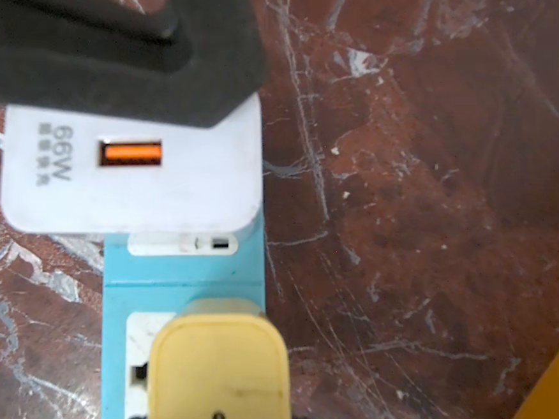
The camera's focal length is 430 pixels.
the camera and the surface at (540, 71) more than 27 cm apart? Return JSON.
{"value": false}
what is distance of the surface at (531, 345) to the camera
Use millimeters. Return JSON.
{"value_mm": 161}
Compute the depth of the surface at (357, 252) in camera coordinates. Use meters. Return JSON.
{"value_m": 0.160}
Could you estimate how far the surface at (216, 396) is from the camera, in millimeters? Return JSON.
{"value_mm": 83}
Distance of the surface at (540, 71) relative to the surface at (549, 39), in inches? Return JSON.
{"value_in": 0.5}
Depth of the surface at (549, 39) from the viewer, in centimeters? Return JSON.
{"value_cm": 17.0}
